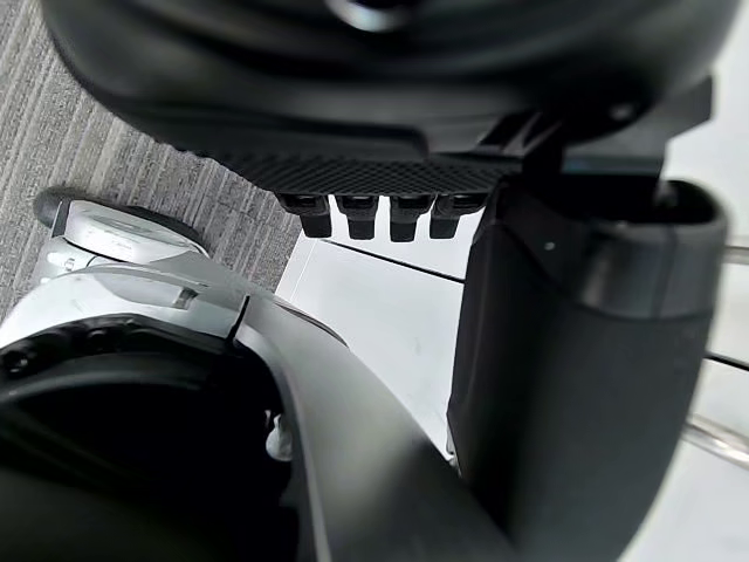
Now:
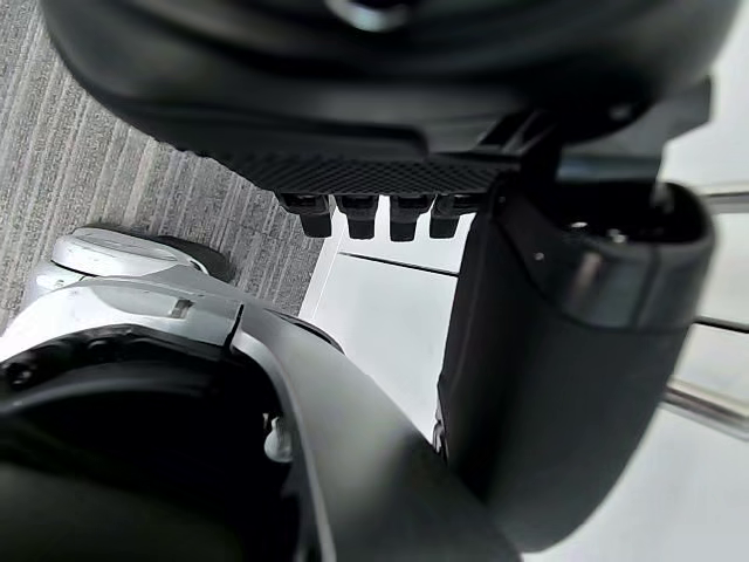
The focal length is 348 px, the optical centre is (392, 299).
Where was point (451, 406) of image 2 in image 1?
on the gripper
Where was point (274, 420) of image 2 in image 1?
on the gripper
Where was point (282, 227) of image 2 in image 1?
[261, 208]
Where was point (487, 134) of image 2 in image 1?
on the gripper
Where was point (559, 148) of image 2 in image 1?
on the gripper
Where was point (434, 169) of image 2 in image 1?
on the gripper
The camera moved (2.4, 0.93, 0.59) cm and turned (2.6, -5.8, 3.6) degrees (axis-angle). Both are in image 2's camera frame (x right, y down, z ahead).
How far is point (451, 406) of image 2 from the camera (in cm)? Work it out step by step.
In image 1: it moves with the camera, so can't triangulate
Estimated depth ~ 6.5 cm
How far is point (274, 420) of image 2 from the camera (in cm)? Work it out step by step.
In image 1: it moves with the camera, so can't triangulate
Estimated depth ~ 6.8 cm
